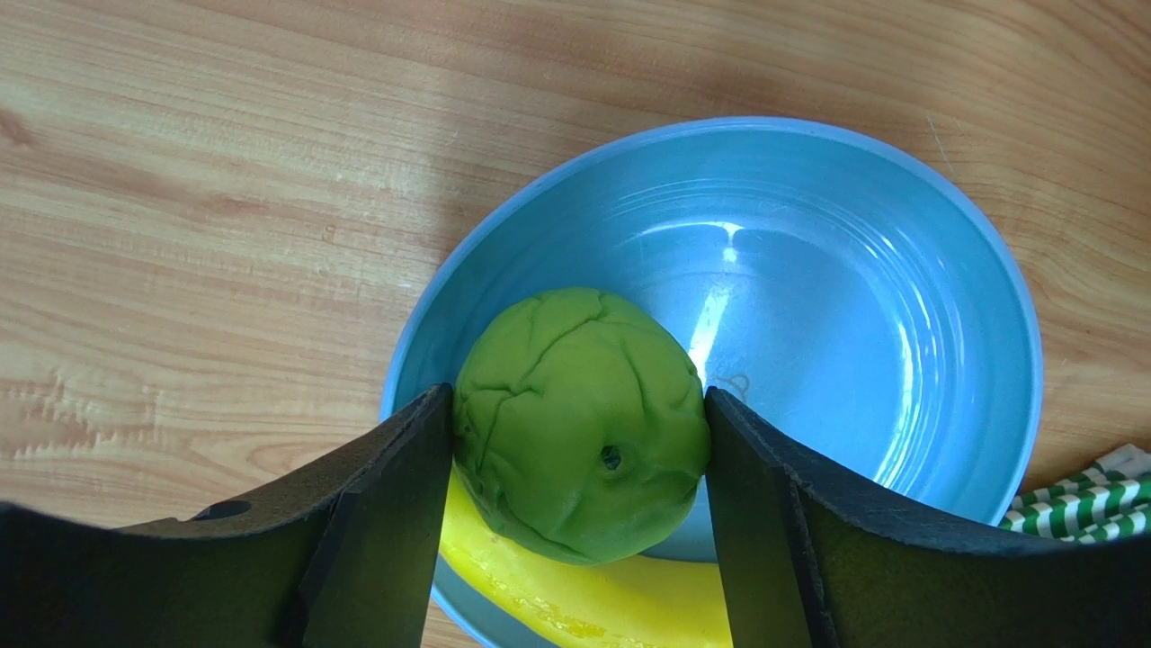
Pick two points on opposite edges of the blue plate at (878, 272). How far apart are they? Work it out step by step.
Actual size ≈ 16.6 cm
Edge pixels: (460, 244), (1039, 347)
Size in pixels = sqrt((1039 - 460)^2 + (347 - 244)^2) = 588 px
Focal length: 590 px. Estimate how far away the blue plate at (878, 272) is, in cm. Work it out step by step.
Distance = focal length * actual size / size in pixels = 590 * 16.6 / 588 = 16.7 cm
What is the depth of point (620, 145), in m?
0.141
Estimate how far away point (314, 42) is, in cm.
15.3
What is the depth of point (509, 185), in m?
0.170
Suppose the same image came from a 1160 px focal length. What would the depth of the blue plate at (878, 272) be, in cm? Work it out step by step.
Distance = focal length * actual size / size in pixels = 1160 * 16.6 / 588 = 32.7 cm
